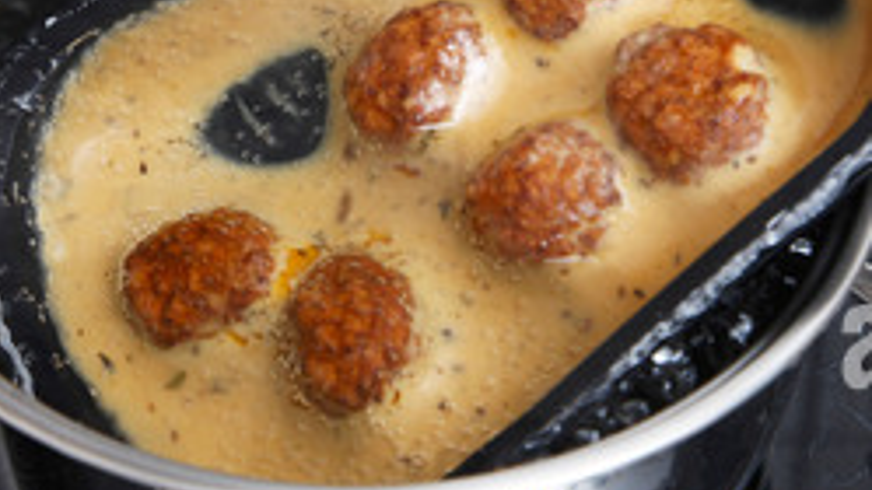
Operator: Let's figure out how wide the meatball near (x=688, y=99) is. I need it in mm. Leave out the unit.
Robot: 35
